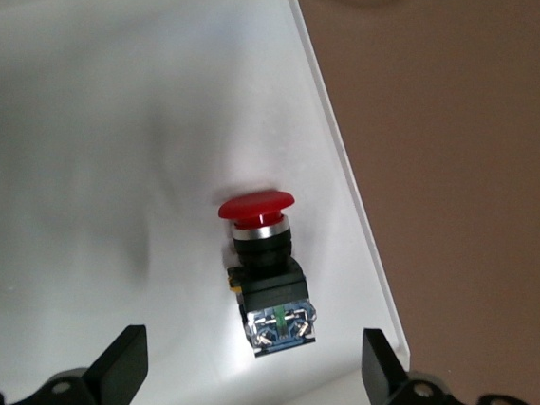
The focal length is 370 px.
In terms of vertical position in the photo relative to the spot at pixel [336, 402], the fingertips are further up.
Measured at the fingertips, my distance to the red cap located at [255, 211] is 5.9 centimetres.
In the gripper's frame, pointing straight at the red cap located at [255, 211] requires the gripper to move up.
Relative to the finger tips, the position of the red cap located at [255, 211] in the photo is higher.
